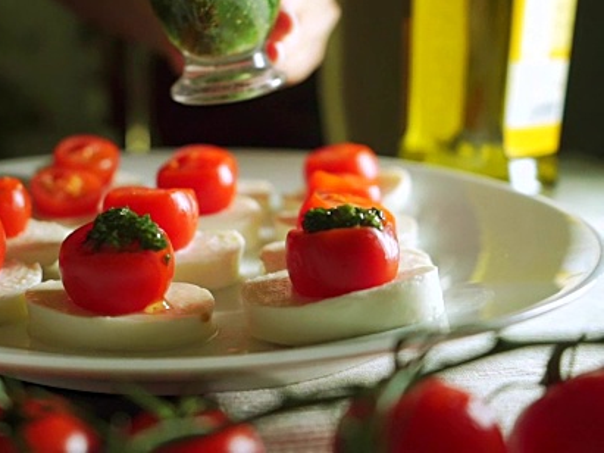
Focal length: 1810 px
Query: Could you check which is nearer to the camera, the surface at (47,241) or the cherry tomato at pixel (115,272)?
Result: the cherry tomato at pixel (115,272)
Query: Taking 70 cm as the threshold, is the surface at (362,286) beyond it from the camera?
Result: no
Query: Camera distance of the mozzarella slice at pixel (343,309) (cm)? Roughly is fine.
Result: roughly 45 cm
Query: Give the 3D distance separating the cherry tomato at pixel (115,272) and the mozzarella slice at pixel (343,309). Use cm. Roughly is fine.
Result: roughly 6 cm
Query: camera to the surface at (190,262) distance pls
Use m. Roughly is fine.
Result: roughly 0.51 m
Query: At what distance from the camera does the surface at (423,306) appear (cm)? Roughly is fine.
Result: roughly 46 cm
